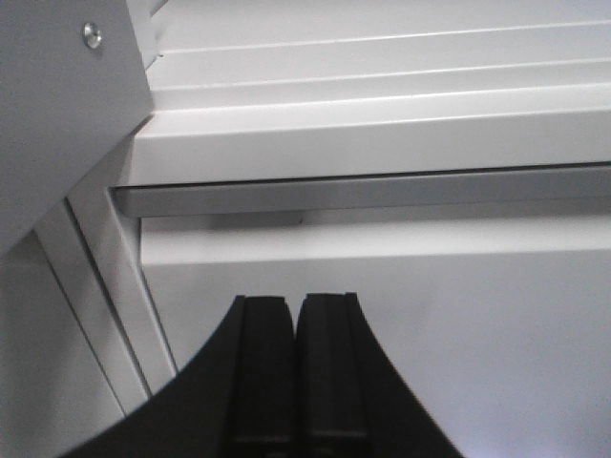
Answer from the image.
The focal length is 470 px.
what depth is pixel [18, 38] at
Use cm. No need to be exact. approximately 13cm
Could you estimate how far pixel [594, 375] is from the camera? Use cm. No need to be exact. approximately 25cm
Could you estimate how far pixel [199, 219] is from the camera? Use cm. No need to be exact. approximately 22cm
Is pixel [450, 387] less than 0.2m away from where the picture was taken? no
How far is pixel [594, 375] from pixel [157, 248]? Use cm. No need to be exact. approximately 24cm
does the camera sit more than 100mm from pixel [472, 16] yes
